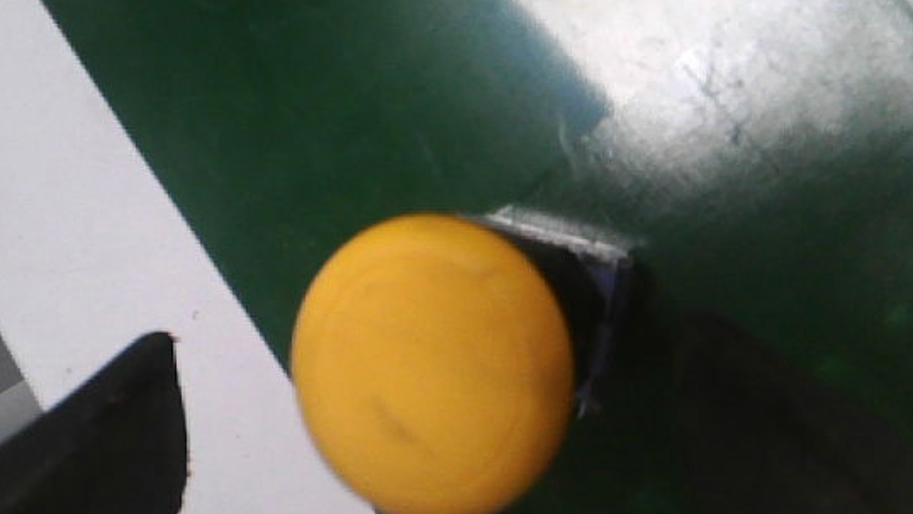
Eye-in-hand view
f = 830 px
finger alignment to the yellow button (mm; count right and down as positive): [-2, -13]
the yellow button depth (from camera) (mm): 101
